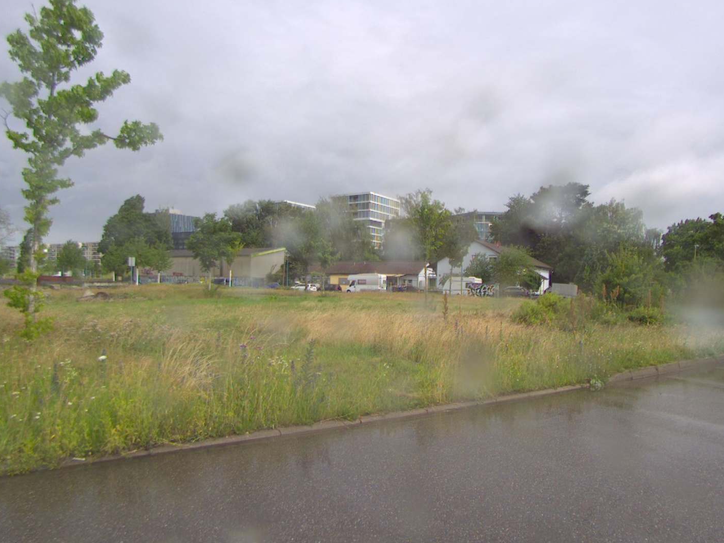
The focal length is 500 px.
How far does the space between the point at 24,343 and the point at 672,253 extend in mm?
65812

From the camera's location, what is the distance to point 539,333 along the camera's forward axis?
10740mm

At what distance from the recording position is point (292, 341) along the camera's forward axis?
10.8 m

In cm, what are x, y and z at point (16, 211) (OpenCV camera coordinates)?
(-506, -84, 729)

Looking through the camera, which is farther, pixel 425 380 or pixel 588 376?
pixel 588 376

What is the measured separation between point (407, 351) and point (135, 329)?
490 centimetres

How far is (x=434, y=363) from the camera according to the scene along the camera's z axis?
867cm

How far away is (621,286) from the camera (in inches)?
844

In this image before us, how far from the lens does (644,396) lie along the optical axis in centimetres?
976

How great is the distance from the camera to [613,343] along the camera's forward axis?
9.85 meters

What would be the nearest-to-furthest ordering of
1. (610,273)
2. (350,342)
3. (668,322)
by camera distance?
(350,342) → (668,322) → (610,273)

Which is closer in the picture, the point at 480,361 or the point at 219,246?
the point at 480,361

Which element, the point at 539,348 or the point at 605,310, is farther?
the point at 605,310

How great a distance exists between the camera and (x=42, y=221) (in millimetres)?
7336

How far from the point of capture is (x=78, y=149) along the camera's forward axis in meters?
7.65

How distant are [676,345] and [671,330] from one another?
2911mm

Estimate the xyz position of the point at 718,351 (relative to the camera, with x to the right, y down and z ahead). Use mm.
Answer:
(8421, 1824, 12085)

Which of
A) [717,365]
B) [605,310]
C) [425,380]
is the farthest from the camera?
[605,310]

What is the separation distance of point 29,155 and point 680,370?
41.7 feet

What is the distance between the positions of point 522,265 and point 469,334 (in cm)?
6355

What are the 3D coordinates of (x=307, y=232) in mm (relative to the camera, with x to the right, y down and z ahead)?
(-4962, -3436, 46056)

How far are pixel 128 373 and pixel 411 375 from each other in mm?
3816

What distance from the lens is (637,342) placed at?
33.6 feet
